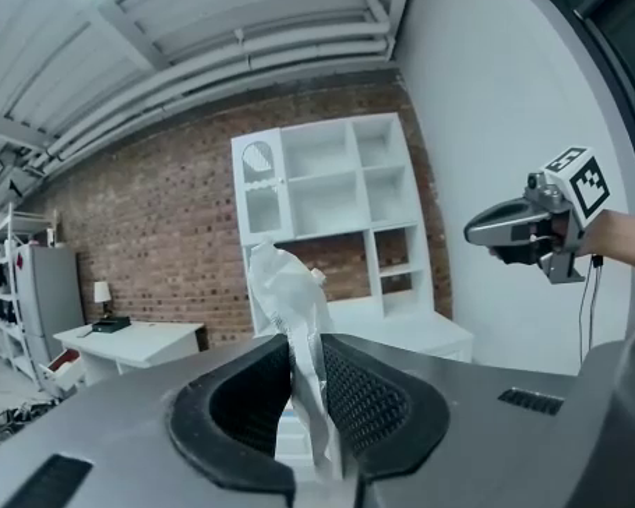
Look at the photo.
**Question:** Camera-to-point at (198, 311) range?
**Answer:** 4.8 ft

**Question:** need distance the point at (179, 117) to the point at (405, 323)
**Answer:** 7.4 ft

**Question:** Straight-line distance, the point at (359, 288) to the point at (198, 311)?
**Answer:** 3.9 ft

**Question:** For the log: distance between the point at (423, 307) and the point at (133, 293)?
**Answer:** 7.3 ft

